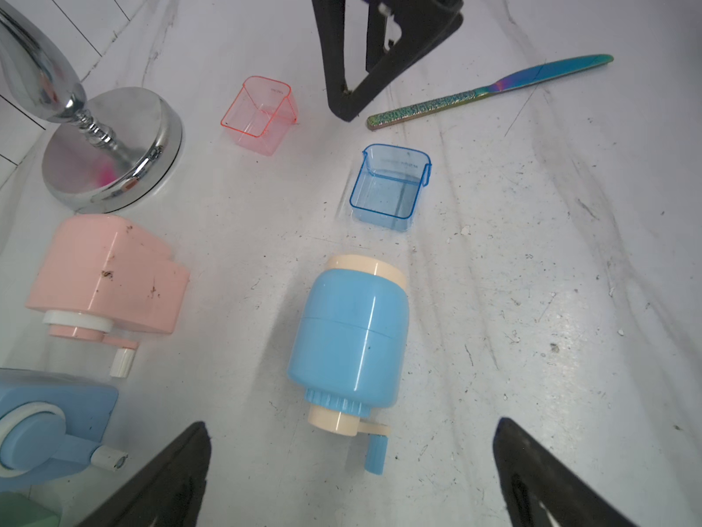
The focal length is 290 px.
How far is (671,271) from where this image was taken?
20.8 cm

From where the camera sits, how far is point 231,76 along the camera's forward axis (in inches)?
13.17

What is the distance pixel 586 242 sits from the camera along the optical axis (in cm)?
22.1

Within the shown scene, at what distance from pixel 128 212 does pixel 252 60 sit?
0.693 feet

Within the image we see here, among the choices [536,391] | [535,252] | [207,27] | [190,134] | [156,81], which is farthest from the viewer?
[207,27]

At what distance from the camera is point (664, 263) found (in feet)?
0.689

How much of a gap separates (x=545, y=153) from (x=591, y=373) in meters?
0.163

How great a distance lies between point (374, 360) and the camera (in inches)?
5.20

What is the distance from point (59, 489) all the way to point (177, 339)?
4.65 inches

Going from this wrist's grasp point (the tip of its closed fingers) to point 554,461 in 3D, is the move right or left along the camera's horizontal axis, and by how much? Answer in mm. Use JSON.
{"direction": "right", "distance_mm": 55}

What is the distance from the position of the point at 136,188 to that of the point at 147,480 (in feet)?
0.976

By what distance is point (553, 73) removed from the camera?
27.7cm

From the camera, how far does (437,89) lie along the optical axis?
291mm

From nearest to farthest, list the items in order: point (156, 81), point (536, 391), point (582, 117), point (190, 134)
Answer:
point (536, 391)
point (582, 117)
point (190, 134)
point (156, 81)

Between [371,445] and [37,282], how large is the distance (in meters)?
0.222

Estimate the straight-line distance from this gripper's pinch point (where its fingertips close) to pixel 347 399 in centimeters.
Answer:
3.7

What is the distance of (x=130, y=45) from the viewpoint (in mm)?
384

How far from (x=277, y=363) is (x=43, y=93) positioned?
11.59 inches

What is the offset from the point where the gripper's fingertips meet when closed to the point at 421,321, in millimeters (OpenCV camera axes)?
(54, -12, 118)

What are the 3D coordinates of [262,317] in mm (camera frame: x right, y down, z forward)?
(-69, 39, 226)

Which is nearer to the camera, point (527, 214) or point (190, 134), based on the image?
point (527, 214)

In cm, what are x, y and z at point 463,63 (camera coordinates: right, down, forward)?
(11.1, -18.6, 29.9)

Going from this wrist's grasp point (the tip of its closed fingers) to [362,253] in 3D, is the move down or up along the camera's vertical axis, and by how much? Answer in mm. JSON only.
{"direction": "up", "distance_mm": 58}

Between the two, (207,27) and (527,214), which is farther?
(207,27)

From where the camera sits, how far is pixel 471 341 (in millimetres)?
205

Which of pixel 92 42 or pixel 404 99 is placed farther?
pixel 92 42

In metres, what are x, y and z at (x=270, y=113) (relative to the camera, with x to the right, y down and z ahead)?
(-0.084, -0.146, 0.305)
